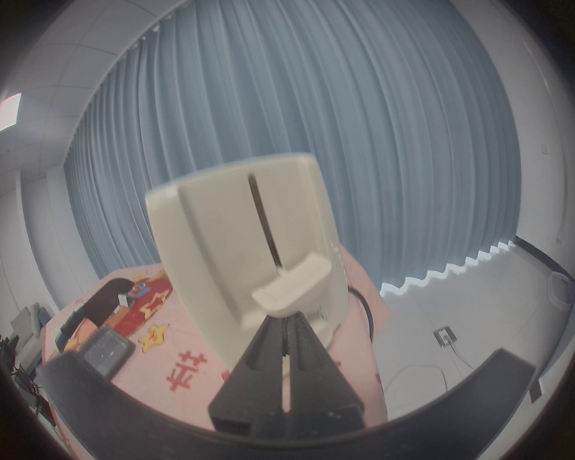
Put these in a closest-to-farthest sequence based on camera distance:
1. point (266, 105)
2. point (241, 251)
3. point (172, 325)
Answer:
point (241, 251)
point (172, 325)
point (266, 105)

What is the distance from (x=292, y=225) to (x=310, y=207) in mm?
19

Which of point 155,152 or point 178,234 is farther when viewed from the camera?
point 155,152

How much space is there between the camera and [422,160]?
665 millimetres

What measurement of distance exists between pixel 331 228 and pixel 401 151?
0.892m

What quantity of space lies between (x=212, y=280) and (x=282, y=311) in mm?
39

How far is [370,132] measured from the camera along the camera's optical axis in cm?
67.1

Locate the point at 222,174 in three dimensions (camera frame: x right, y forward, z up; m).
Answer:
(-0.033, 0.072, 0.028)

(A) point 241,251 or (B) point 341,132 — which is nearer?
(A) point 241,251

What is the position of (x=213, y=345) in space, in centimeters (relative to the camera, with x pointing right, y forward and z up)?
(-4.2, 7.1, -6.6)

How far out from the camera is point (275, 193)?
0.295 feet

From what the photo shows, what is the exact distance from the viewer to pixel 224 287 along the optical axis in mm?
76

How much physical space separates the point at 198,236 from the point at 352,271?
29.6 centimetres

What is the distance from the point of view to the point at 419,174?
0.697 meters

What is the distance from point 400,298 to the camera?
886 millimetres

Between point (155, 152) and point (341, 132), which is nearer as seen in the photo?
point (341, 132)

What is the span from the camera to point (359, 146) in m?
0.706

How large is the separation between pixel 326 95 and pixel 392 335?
53.84 inches

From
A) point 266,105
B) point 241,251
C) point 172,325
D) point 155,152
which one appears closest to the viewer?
point 241,251

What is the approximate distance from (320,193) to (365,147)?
807 millimetres

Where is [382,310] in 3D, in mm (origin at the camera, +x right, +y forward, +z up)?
(215, 297, -182)

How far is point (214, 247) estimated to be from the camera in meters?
0.073

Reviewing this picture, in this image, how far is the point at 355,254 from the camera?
94.8cm
